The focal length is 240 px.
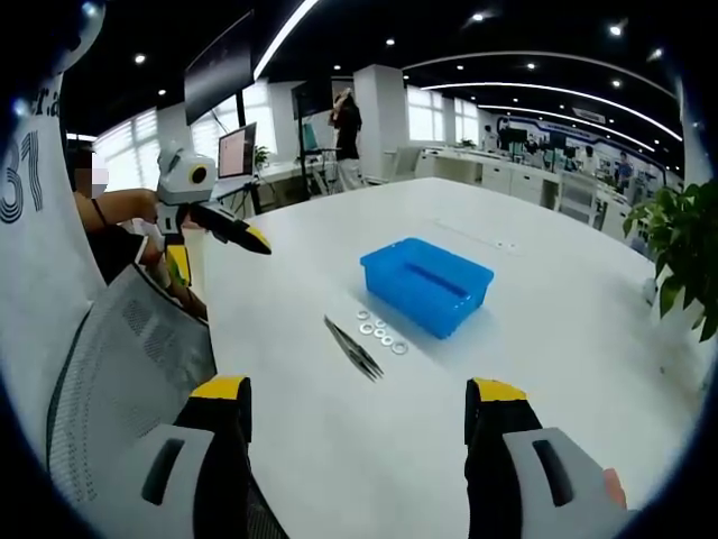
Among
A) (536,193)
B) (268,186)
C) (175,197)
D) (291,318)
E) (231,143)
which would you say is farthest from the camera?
(268,186)

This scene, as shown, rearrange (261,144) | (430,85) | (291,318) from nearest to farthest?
(291,318), (261,144), (430,85)

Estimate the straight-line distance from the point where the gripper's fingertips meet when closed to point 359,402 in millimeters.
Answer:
112

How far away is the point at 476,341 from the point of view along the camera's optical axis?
0.268 meters

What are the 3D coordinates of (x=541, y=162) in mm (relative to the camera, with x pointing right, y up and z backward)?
(3648, 2287, -3378)

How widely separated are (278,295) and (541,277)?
1.611 ft

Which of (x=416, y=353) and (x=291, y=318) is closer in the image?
(x=416, y=353)

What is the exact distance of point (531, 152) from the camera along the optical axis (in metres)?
3.498

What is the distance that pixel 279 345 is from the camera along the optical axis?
285mm

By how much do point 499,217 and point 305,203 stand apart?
0.691m

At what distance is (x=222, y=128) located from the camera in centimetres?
279.7

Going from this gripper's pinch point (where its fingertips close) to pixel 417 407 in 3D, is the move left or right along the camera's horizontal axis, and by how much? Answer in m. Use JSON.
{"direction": "right", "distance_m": 0.052}

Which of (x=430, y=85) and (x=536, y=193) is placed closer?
(x=536, y=193)

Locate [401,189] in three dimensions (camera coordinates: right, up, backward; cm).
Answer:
(17.0, 37.0, -97.1)

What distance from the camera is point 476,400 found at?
0.089m

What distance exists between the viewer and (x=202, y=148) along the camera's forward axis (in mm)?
2936

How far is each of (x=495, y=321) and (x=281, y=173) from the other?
2311mm

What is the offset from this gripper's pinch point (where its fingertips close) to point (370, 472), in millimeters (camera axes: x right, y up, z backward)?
(4, -107, -25)

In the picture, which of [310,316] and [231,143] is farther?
[231,143]

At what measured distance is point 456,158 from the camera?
2.590m

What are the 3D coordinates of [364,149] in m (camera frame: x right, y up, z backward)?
(0.042, 2.302, -3.949)

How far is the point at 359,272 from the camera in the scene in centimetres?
42.4

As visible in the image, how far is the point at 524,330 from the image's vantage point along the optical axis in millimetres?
269

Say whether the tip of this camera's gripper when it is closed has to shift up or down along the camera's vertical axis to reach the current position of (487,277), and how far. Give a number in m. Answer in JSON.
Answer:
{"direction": "up", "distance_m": 0.057}

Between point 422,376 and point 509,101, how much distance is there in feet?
22.392

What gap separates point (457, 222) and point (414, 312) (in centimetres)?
41.2

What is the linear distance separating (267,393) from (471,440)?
0.718ft
